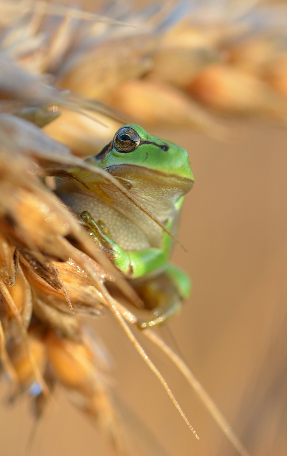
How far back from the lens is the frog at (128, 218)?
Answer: 83 mm
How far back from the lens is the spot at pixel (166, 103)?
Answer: 100 mm
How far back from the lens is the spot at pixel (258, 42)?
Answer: 102 mm
